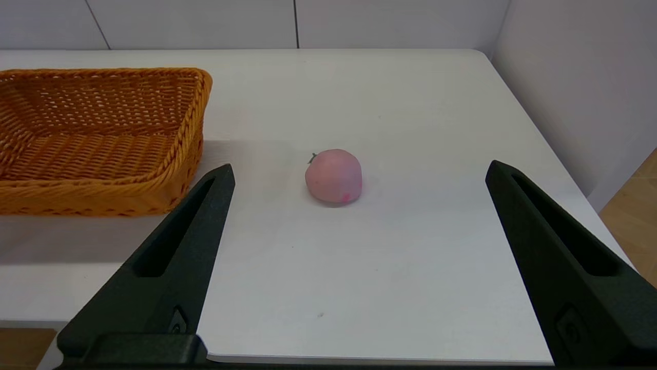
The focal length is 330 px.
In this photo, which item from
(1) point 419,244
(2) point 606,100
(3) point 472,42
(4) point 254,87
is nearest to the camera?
(1) point 419,244

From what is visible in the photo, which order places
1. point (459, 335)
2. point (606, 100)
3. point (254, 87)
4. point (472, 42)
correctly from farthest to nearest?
point (472, 42) → point (254, 87) → point (606, 100) → point (459, 335)

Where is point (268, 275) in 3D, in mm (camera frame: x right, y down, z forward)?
(-53, 76, 288)

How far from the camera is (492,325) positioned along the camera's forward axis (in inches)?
9.95

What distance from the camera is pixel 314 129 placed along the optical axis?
448 mm

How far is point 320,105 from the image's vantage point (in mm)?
495

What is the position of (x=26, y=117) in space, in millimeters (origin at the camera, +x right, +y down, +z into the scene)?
(-383, -88, 417)

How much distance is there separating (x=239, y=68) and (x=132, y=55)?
24.7 cm

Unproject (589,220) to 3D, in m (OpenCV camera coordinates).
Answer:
(0.258, 0.033, 0.325)

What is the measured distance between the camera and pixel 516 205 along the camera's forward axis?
4.05 inches

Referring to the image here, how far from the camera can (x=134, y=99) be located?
0.407 m

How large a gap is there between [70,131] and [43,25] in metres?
0.413

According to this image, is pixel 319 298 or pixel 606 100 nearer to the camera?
pixel 319 298

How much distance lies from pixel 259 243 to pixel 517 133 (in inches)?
14.01

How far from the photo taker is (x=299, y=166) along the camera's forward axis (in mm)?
392

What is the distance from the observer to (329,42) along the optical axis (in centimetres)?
65.1

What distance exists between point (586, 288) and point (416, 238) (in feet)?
0.798

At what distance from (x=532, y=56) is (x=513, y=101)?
0.272ft

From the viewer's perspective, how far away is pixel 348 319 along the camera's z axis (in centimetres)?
25.8

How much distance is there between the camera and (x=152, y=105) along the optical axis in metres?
0.411

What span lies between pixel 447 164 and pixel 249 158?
0.780 ft

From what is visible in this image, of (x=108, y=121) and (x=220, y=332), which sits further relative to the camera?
(x=108, y=121)
